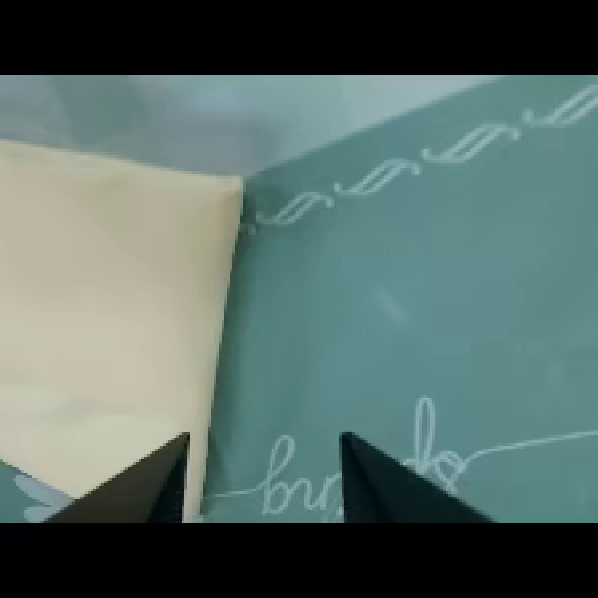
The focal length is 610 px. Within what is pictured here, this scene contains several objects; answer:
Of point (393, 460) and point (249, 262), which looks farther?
point (249, 262)

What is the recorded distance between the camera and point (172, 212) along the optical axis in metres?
0.275

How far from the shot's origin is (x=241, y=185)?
264mm

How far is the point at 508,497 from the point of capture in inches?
9.92

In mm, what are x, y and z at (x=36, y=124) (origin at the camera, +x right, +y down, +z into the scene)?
(-105, -98, 289)

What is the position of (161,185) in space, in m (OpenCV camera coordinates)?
(-0.044, -0.066, 0.276)

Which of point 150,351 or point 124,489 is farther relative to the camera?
point 150,351

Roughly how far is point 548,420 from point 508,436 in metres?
0.016

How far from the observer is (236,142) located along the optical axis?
26.3 cm

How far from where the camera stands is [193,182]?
270 mm

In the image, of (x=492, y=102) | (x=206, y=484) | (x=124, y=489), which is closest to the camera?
(x=124, y=489)

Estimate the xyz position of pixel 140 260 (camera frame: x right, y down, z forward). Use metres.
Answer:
(-0.056, -0.034, 0.286)

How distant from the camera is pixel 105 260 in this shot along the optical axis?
0.959 ft

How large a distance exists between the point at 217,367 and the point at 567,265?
0.507 ft

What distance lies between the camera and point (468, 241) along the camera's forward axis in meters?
0.234

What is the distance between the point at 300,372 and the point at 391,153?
0.333 feet

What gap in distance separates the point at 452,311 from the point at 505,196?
0.047 meters

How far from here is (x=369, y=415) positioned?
0.879 feet

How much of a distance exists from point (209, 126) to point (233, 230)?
0.046 meters

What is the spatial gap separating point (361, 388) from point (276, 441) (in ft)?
0.170

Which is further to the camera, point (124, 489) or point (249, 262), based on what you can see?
point (249, 262)

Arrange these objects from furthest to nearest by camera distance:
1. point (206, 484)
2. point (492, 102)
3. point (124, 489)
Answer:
point (206, 484) > point (492, 102) > point (124, 489)

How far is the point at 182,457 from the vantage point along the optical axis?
0.577 ft
